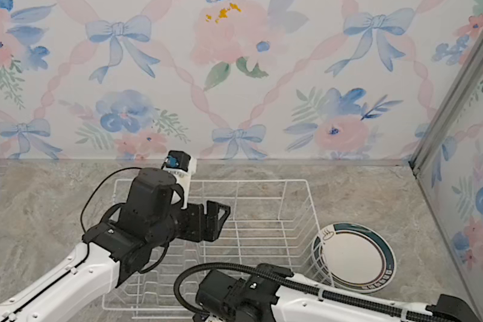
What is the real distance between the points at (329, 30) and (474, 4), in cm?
28.9
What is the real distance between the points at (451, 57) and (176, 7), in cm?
63.5
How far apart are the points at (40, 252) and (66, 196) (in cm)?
17.2
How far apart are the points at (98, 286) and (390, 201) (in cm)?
87.6
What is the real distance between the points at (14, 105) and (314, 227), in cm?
77.6
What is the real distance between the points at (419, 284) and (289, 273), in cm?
56.0
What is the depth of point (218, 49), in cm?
101.4
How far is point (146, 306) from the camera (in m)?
0.96
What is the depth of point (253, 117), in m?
1.16
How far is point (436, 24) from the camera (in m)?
0.96
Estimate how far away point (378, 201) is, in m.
1.15
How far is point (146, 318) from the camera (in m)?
0.94
